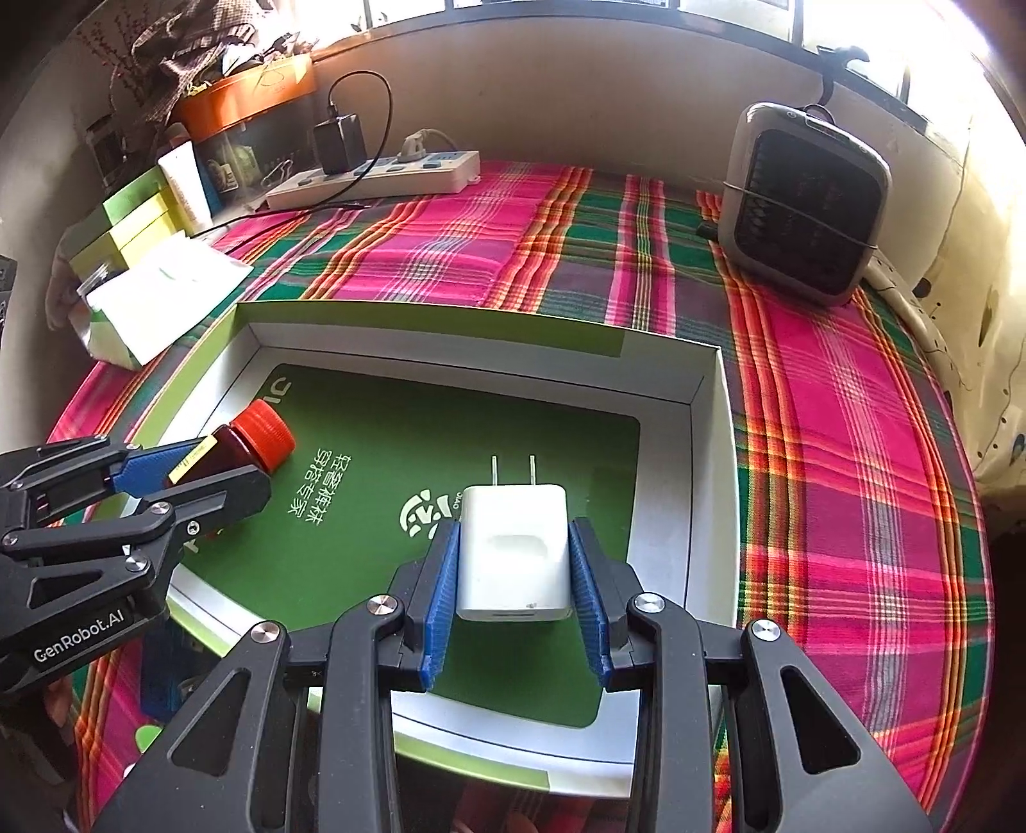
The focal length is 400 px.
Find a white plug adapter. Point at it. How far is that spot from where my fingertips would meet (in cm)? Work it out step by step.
Where the fingertips would meet: at (513, 538), depth ≈ 12.9 cm
White plug adapter: at (513, 550), depth ≈ 10.8 cm
Forward = object depth - fingertip depth = 10.8 - 12.9 = -2.1 cm
Right of the fingertips ≈ 0.0 cm
Down from the fingertips ≈ -0.3 cm
Total distance = √(forward² + right² + down²) = √((-2.1)² + 0.0² + (-0.3)²) = 2.1 cm
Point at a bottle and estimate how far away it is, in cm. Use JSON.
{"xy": [247, 445], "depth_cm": 12.7}
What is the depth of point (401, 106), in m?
0.401
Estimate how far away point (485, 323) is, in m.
0.154
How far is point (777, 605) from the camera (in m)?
0.110
